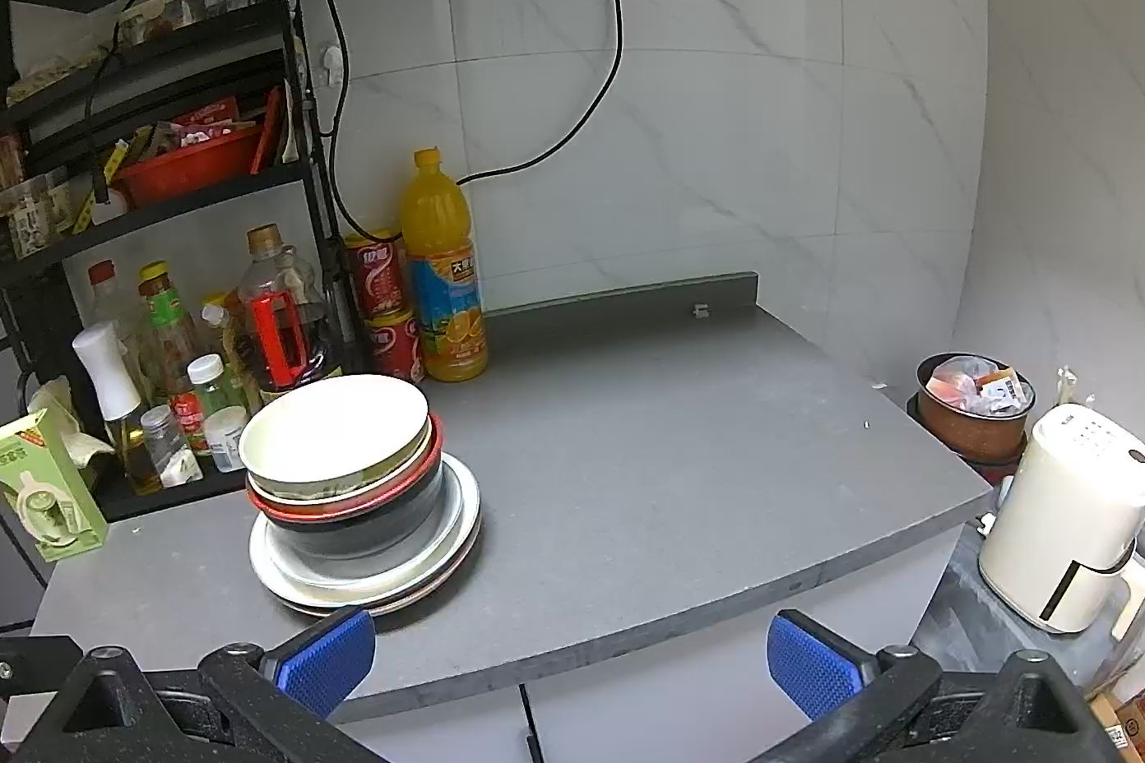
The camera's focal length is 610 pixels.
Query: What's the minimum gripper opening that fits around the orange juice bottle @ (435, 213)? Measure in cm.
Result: 7.5
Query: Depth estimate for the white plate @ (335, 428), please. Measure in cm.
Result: 48.4
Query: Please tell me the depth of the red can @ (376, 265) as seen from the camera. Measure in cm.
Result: 65.6
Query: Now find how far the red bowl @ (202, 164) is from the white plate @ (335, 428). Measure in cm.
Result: 30.0
